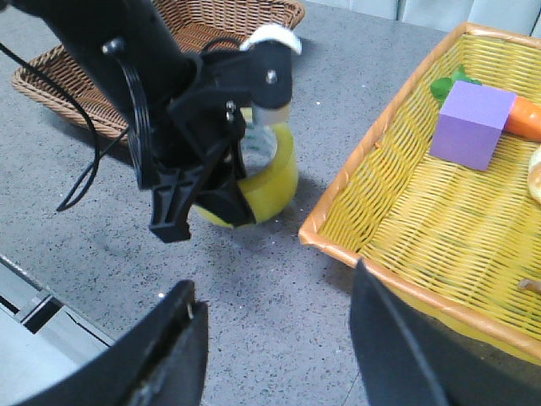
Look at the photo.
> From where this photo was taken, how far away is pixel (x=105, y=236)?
Approx. 41.9 cm.
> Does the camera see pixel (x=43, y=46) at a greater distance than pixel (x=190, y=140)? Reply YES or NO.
YES.
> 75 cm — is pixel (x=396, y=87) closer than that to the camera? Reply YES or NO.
YES.
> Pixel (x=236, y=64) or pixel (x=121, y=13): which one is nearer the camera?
Pixel (x=121, y=13).
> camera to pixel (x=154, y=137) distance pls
Approx. 26.7 cm.
